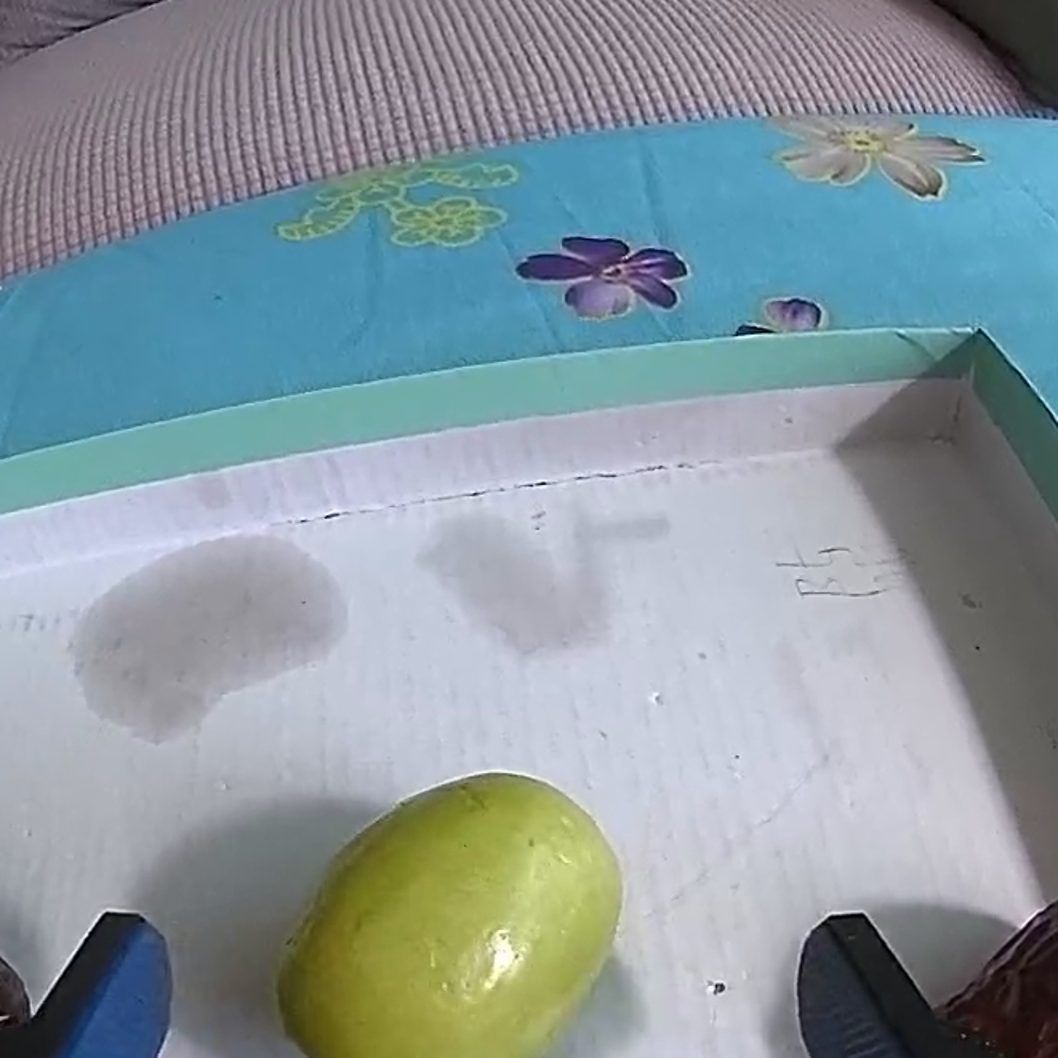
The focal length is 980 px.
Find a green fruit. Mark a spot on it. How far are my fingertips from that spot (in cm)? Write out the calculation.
Where the fingertips would meet: at (484, 939), depth ≈ 12.9 cm
Green fruit: at (455, 949), depth ≈ 11.3 cm
Ahead = object depth − fingertip depth = 11.3 − 12.9 = -1.6 cm
Right of the fingertips ≈ -0.4 cm
Down from the fingertips ≈ -0.3 cm
Distance = √(ahead² + right² + down²) = √((-1.6)² + (-0.4)² + (-0.3)²) = 1.7 cm
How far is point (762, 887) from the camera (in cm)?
14.7
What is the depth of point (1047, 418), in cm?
16.3
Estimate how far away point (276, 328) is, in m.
0.260
